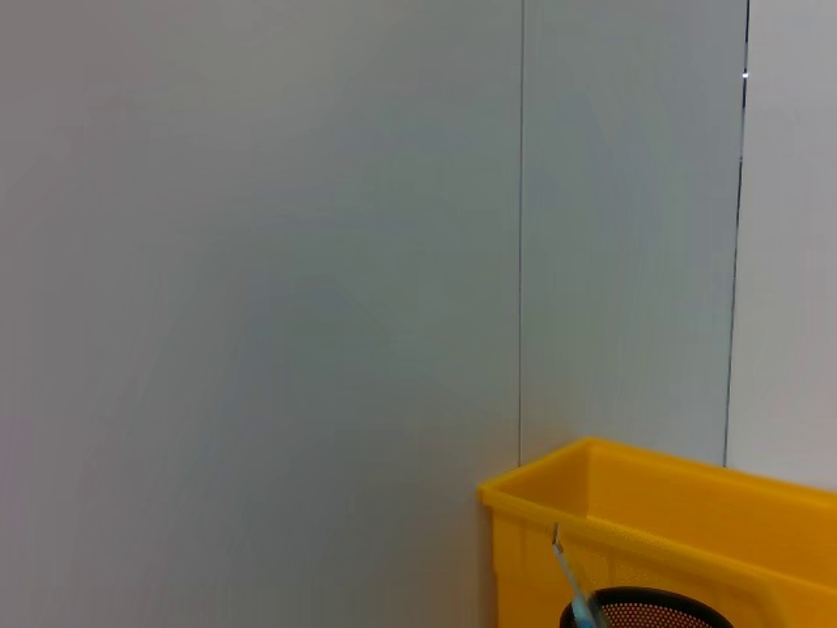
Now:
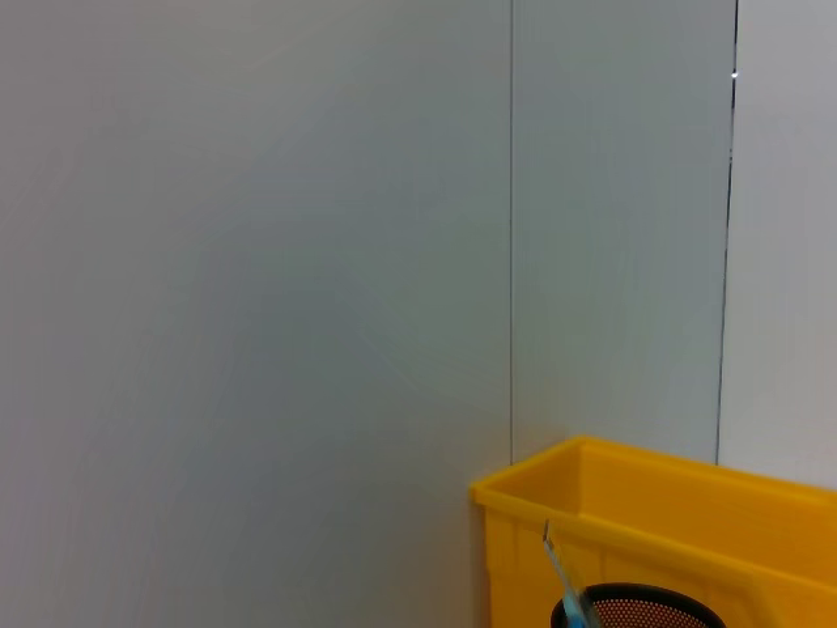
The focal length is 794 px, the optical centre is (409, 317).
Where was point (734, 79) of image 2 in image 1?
[745, 79]
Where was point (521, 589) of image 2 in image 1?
[528, 591]
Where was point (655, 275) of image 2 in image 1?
[665, 276]
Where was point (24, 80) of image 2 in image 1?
[33, 77]
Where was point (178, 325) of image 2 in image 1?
[186, 324]
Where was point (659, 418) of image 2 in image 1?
[668, 419]
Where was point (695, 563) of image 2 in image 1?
[705, 567]
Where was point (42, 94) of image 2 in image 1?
[51, 92]
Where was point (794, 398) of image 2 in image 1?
[804, 400]
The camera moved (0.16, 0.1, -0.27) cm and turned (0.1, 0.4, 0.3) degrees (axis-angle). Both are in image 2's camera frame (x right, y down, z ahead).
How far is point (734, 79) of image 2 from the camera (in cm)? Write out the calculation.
Same point in image 1: (745, 79)
Lens distortion: small
Without the rotation = (745, 79) rotated by (-0.1, -0.4, -0.3) degrees = (737, 79)
Disparity in x = 737 - 734 = 3 px, too small to triangulate
Estimated depth ≈ 80.3 cm
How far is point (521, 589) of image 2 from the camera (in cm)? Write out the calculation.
Same point in image 1: (528, 591)
Lens distortion: small
Without the rotation = (528, 591) rotated by (-0.1, -0.4, -0.3) degrees = (524, 592)
Disparity in x = 524 - 521 = 3 px, too small to triangulate
Estimated depth ≈ 51.6 cm
